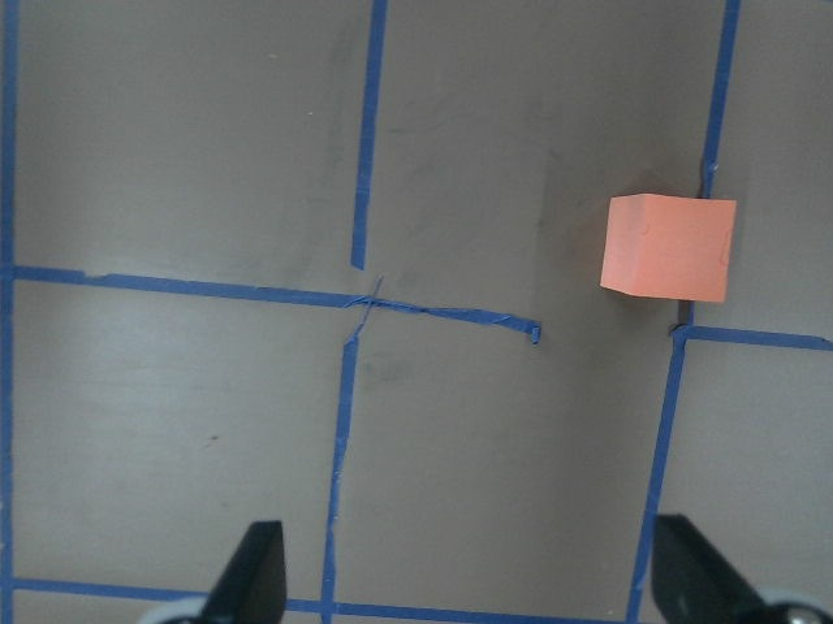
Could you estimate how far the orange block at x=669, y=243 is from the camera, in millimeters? 371 mm
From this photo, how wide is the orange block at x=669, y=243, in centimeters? 7.7 cm
